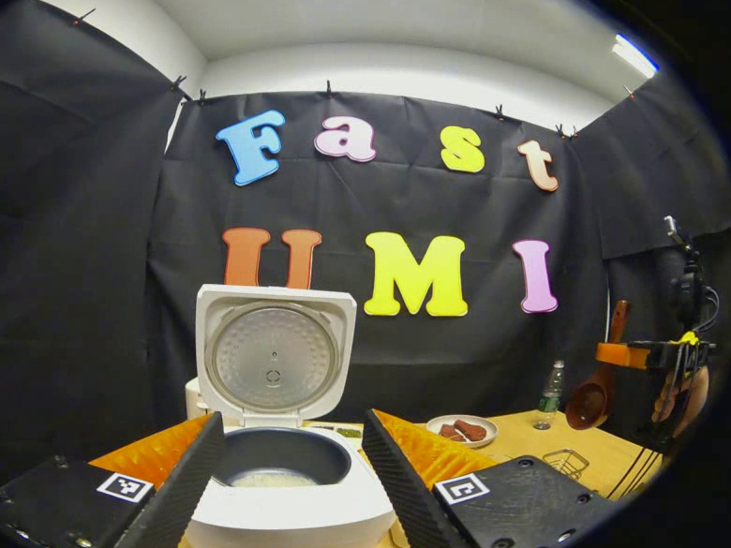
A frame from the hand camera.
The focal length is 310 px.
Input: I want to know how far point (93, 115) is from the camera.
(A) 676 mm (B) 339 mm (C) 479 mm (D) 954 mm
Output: C
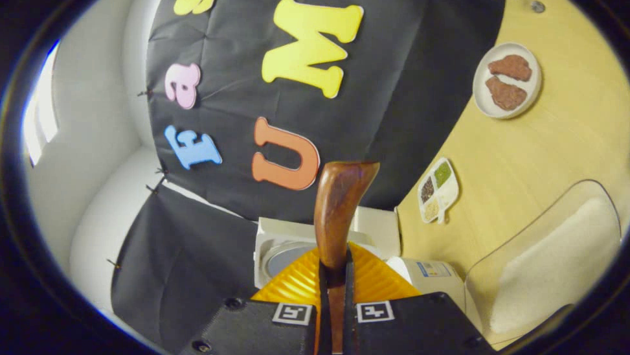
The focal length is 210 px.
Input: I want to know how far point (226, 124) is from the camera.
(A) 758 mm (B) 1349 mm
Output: A
